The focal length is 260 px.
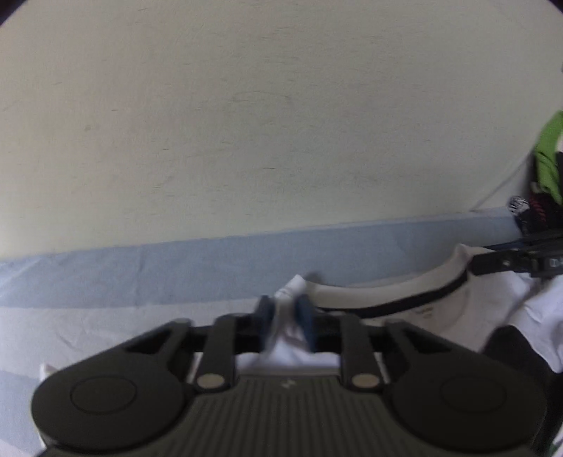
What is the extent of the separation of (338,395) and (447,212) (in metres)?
0.244

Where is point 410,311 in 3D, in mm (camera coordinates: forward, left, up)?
(156, -81, -46)

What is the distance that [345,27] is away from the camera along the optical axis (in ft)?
0.316

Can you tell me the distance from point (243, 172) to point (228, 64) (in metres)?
0.066

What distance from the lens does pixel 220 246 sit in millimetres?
178

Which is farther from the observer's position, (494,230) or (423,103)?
(494,230)

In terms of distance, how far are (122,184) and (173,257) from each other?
6.0cm

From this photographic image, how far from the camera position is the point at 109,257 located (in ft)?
0.521

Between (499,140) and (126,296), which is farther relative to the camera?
(499,140)

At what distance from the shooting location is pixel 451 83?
4.98 inches

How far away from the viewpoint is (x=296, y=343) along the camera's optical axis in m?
0.129

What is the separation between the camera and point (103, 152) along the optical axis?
0.373 ft

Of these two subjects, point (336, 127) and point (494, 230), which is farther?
point (494, 230)

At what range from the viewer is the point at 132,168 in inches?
5.03

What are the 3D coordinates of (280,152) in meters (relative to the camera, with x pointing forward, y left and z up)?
(0.147, 0.005, 0.052)

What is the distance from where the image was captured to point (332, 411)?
0.049m

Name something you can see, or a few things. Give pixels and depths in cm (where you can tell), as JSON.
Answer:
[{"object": "white shirt", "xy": [440, 309], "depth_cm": 15.7}, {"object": "dark garment", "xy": [510, 348]}, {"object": "cream wall", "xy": [246, 105], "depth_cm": 12.1}, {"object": "light blue sheet", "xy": [176, 267], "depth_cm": 16.1}, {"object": "black-trimmed collar", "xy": [394, 294], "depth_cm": 16.0}]

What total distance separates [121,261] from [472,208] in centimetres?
33.6
